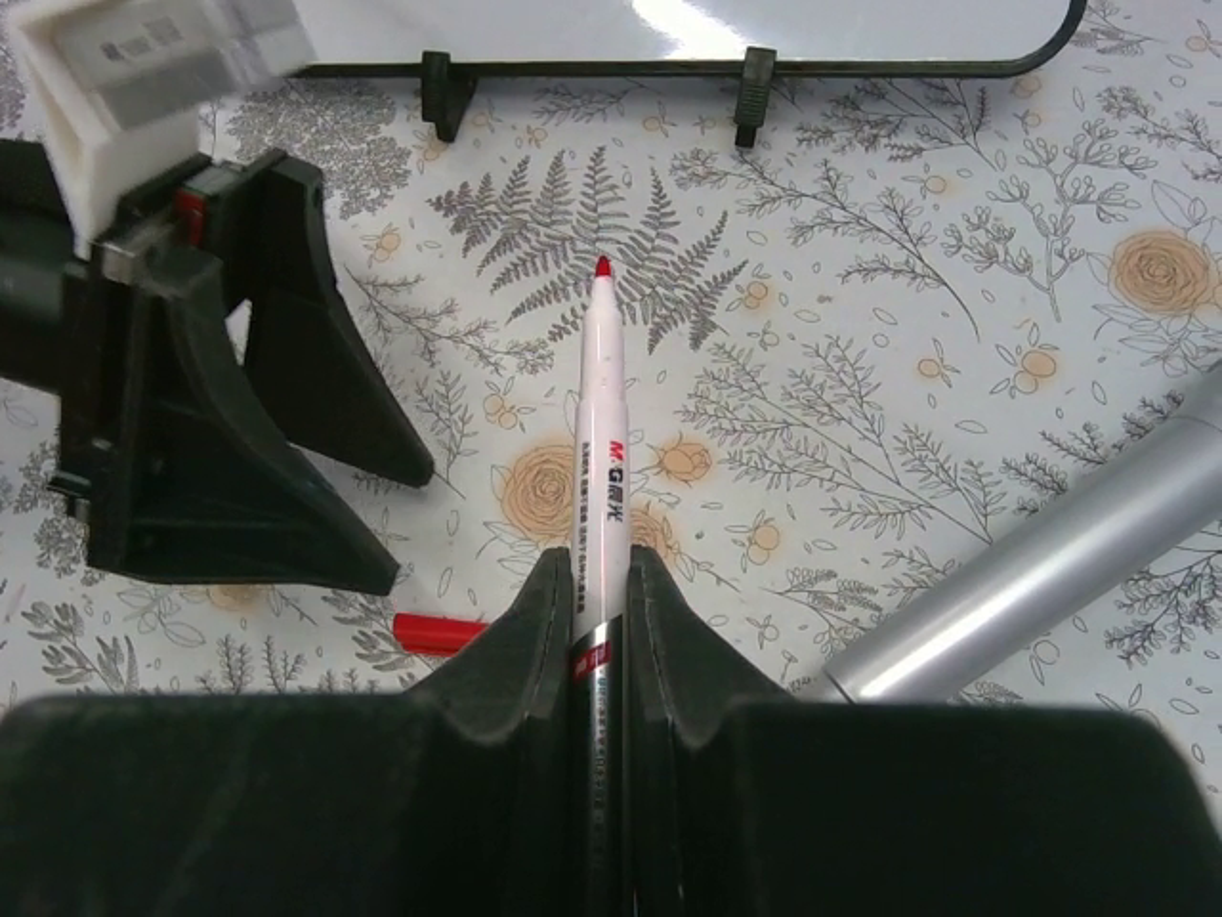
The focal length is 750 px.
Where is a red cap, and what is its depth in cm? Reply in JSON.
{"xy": [422, 635], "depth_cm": 28.9}
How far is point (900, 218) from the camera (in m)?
0.326
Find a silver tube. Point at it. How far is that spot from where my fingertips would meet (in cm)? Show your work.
Where the fingertips would meet: at (604, 563), depth: about 14.9 cm
Silver tube: at (1156, 495), depth: about 24.4 cm
Ahead = object depth - fingertip depth = 24.4 - 14.9 = 9.5 cm
Right of the fingertips: about 18.0 cm
Down from the fingertips: about -1.0 cm
Total distance = sqrt(ahead^2 + right^2 + down^2) = sqrt(9.5^2 + 18.0^2 + (-1.0)^2) = 20.4 cm
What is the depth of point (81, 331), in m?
0.183
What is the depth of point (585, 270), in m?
0.341
